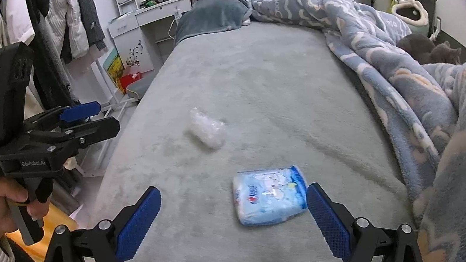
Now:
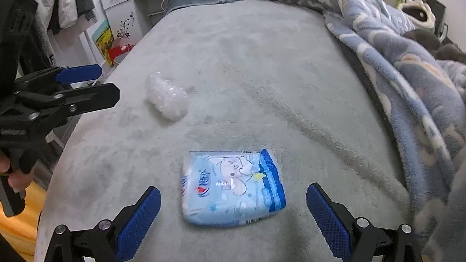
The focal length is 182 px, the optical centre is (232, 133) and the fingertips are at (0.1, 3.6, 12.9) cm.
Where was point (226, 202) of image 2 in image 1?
[271, 205]
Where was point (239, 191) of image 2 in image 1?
[279, 197]
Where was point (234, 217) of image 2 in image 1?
[278, 215]
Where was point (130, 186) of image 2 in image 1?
[188, 205]
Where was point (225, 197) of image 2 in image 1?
[270, 202]
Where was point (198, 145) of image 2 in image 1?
[241, 167]
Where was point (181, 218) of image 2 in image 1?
[236, 222]
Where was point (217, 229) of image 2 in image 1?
[265, 227]
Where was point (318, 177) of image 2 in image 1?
[334, 183]
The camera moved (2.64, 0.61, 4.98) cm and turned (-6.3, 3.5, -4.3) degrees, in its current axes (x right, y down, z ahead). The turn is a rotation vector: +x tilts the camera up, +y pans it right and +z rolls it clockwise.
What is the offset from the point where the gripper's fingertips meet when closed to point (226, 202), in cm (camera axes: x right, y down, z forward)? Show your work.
Match in image 1: (271, 205)
Lens distortion: too large to triangulate
Depth by eye ≈ 11.4 cm
Right of the camera ≈ -0.4 cm
Down from the camera ≈ 4.6 cm
From the fingertips = (right, down, depth) − fingertips = (-0.4, 4.6, 11.4) − (0.1, 3.6, 12.9) = (-0.5, 1.0, -1.5) cm
Between the fingers? yes
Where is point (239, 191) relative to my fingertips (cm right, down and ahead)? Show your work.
Match in image 1: (279, 197)
Lens distortion: too large to triangulate
Depth by eye ≈ 11.9 cm
Right of the camera ≈ 0.4 cm
Down from the camera ≈ 4.0 cm
From the fingertips = (right, down, depth) − fingertips = (0.4, 4.0, 11.9) − (0.1, 3.6, 12.9) = (0.3, 0.4, -1.0) cm
Between the fingers? yes
